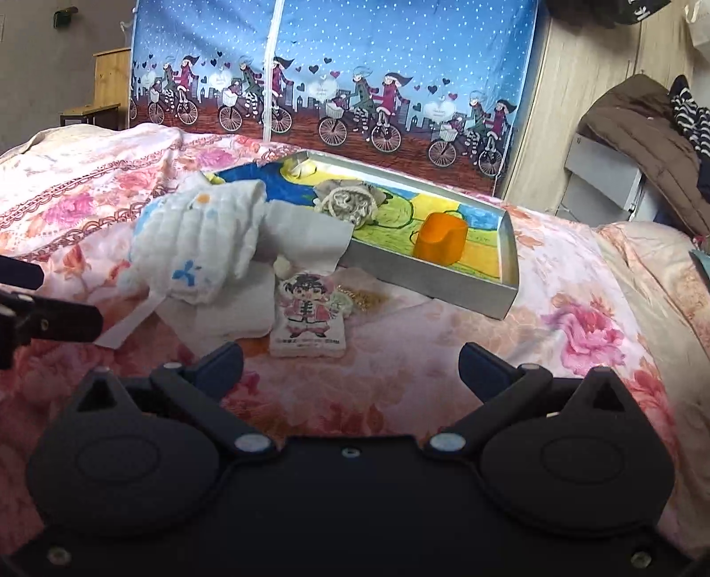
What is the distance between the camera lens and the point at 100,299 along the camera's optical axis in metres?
0.22

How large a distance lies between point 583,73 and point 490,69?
0.35 meters

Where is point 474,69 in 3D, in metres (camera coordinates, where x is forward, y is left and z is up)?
(0.837, -0.375, 0.633)

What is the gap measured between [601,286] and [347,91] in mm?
872

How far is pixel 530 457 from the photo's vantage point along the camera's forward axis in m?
0.05

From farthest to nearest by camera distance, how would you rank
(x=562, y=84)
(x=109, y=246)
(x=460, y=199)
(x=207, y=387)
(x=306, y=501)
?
1. (x=562, y=84)
2. (x=460, y=199)
3. (x=109, y=246)
4. (x=207, y=387)
5. (x=306, y=501)

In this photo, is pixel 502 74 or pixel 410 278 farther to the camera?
pixel 502 74

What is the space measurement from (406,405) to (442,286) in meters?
0.12

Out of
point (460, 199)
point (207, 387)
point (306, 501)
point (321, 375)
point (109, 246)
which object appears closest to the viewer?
point (306, 501)

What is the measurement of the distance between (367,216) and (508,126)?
874 millimetres

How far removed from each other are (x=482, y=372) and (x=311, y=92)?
102.0 centimetres

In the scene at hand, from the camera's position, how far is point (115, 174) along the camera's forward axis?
0.41 metres

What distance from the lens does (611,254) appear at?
0.50m

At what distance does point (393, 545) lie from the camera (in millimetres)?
34

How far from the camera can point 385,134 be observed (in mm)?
981

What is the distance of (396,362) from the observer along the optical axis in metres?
0.23

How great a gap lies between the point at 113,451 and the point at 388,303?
0.25 metres

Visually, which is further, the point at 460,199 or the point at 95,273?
the point at 460,199

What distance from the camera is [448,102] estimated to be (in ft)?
2.97

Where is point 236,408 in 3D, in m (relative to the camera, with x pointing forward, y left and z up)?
(0.176, 0.071, -0.082)

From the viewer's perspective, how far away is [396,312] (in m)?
0.27

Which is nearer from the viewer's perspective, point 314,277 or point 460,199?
point 314,277

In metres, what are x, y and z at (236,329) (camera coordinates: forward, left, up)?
(0.222, 0.084, -0.041)
